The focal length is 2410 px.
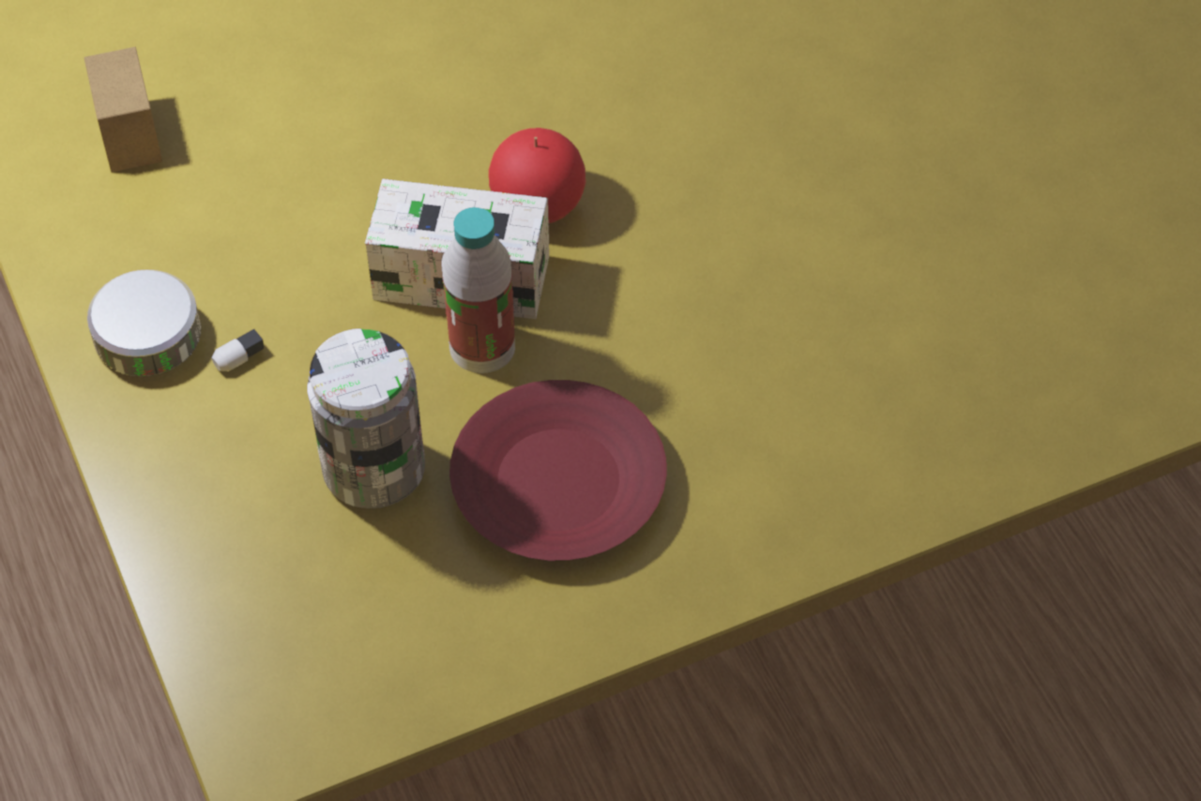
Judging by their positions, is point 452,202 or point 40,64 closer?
point 452,202

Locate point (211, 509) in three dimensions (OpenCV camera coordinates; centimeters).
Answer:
(-29.4, 8.3, 181.8)

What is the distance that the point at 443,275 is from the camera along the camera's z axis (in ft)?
5.978

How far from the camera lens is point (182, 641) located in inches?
69.00

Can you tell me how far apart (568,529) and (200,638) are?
28.2 cm

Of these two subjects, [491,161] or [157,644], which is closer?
[157,644]

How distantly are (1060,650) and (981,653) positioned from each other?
8.3cm

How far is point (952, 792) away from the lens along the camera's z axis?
2427mm

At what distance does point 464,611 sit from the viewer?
176.6 cm

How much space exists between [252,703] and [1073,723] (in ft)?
3.460

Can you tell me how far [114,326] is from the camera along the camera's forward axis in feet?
6.151

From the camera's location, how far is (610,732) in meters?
2.467

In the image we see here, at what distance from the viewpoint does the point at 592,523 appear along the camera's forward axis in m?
1.804

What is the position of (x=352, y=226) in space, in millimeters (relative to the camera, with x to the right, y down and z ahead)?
(-204, -143, 1978)

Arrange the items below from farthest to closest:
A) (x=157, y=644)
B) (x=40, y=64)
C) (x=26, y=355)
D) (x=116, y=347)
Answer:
(x=26, y=355)
(x=40, y=64)
(x=116, y=347)
(x=157, y=644)

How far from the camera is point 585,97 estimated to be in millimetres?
2060

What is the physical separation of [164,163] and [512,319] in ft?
1.179
